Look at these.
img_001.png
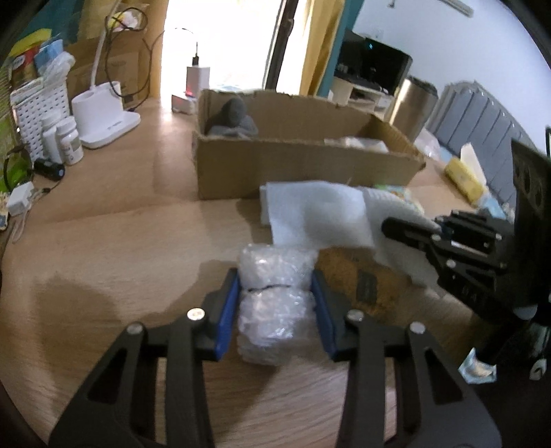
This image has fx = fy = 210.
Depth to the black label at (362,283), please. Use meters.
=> 0.123 meters
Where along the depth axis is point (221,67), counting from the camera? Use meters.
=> 1.006 meters
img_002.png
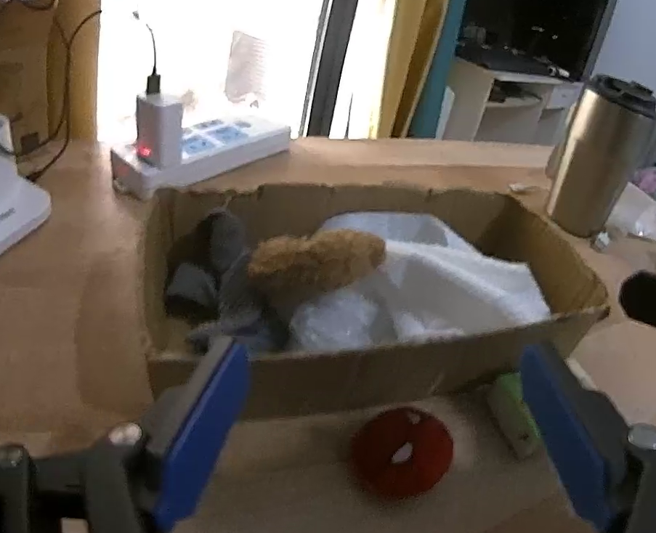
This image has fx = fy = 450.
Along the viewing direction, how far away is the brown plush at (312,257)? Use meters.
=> 0.208 meters
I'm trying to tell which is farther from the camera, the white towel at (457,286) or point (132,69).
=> point (132,69)
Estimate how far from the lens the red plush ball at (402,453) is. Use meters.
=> 0.186 meters
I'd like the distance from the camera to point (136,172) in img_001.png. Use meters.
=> 0.188 meters
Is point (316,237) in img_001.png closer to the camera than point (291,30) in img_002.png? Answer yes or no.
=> yes
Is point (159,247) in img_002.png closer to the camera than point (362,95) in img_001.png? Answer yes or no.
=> yes
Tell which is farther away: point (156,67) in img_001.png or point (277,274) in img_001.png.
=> point (156,67) in img_001.png
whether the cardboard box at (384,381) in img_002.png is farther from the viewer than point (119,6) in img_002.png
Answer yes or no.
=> no
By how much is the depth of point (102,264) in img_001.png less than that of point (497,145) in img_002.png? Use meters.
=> 0.467 meters
